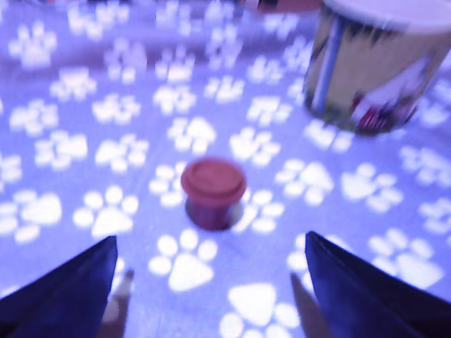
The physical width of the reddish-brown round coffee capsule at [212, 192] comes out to 28 mm.
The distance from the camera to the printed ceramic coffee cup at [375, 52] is 206 mm.
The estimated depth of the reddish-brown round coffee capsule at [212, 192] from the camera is 163 mm.
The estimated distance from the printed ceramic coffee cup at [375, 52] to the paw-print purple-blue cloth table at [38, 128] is 210 mm.
